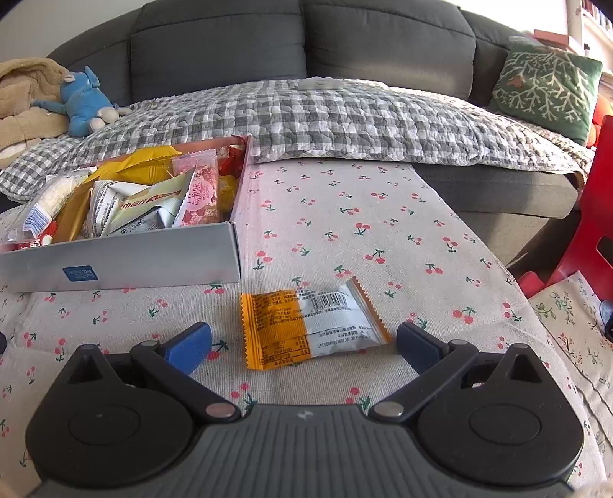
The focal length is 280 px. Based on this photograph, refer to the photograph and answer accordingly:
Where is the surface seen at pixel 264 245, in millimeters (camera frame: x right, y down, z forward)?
(-29, -11, 213)

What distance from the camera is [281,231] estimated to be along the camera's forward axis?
0.230 meters

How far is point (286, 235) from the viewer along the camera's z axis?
0.736ft

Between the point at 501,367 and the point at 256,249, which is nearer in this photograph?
the point at 501,367

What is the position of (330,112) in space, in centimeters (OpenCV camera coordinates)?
(3.5, -19.5, 34.1)

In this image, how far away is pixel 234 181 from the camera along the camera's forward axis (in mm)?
246

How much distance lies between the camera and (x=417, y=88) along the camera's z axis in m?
0.705

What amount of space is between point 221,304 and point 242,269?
0.091 feet

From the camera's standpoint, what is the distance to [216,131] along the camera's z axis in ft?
1.093

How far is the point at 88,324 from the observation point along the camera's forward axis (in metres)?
0.149

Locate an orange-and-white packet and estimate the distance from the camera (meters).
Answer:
(312,328), 0.142 meters

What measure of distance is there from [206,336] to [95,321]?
9.8cm

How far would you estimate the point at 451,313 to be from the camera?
0.159m

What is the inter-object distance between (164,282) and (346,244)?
13.5 cm

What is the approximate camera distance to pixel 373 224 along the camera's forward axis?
0.771 feet

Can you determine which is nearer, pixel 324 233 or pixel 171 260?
pixel 171 260

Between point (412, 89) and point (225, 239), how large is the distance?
2.746 ft

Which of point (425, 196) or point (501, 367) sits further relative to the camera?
point (425, 196)
